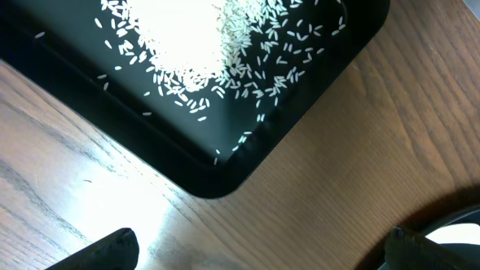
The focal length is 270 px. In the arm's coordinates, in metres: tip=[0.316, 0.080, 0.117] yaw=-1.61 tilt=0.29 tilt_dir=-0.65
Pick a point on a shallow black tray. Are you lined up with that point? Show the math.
Shallow black tray: pixel (174, 142)
Where the gripper would land: (237, 161)
Error right in the picture: about -0.046 m
Error up in the picture: about 0.011 m
Picture right, in the arm's axes = (cos(yaw), sin(yaw)) = (cos(-1.61), sin(-1.61)) = (-0.039, -0.999)
Picture up, in the arm's axes = (-sin(yaw), cos(yaw)) = (0.999, -0.039)
Move = error right * picture right + error up * picture up = -0.046 * (-0.039, -0.999) + 0.011 * (0.999, -0.039) = (0.013, 0.046) m
Goal = tip + move = (0.316, 0.080) + (0.013, 0.046) = (0.329, 0.126) m
Distance to move = sqrt(0.013^2 + 0.046^2) = 0.048 m
Lined up (within 0.02 m)? 0.048 >= 0.02, so no
